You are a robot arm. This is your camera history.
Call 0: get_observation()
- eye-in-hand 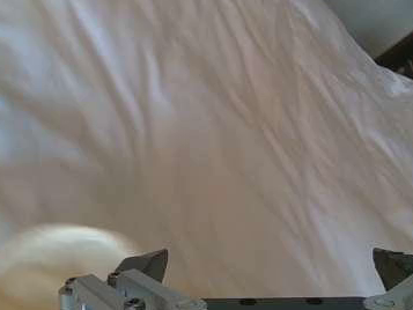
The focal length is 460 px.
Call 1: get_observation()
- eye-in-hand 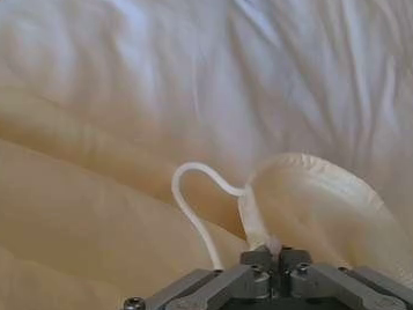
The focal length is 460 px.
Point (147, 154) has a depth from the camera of 9.1 inches.
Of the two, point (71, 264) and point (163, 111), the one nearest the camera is point (71, 264).
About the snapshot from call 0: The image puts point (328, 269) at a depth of 26.5 inches.
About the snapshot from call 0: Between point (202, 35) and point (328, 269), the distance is 16.6 inches.
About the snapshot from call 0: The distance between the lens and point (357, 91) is 48.1 inches.
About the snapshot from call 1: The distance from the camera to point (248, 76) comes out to 13.7 inches.
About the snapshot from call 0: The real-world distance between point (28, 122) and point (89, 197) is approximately 3.4 inches.
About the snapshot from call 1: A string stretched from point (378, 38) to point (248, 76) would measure 11.7 inches.
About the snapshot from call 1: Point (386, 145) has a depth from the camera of 19.7 inches.
